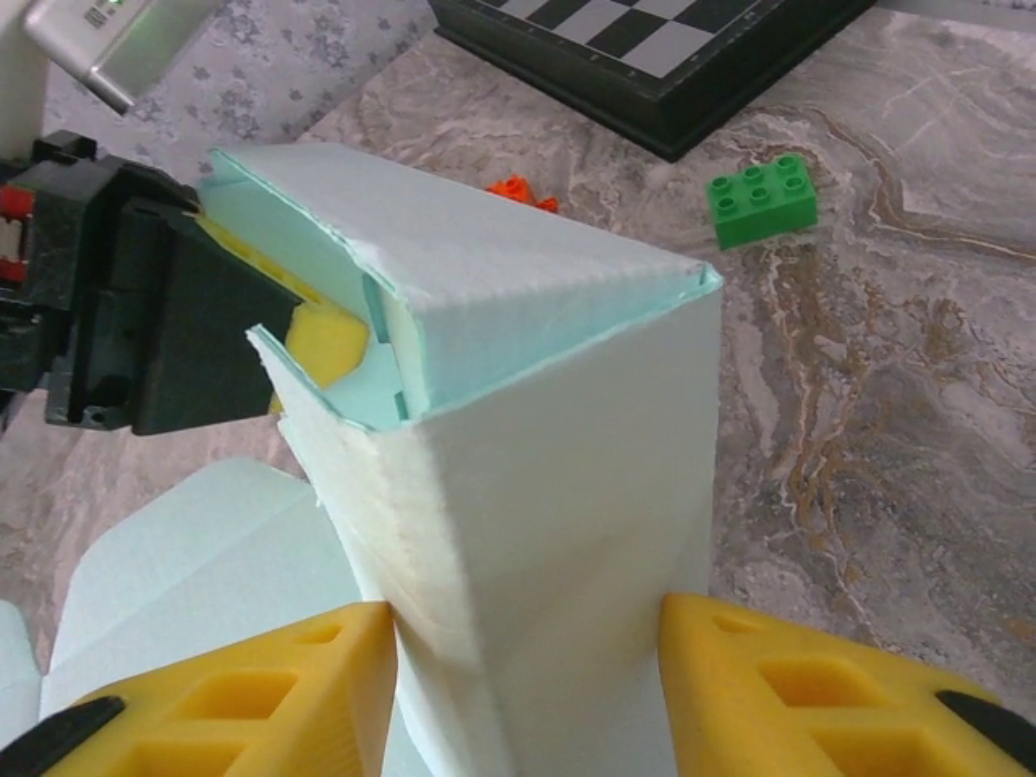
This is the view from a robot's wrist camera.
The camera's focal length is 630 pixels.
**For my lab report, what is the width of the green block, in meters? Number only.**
0.047

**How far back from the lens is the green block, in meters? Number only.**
0.307

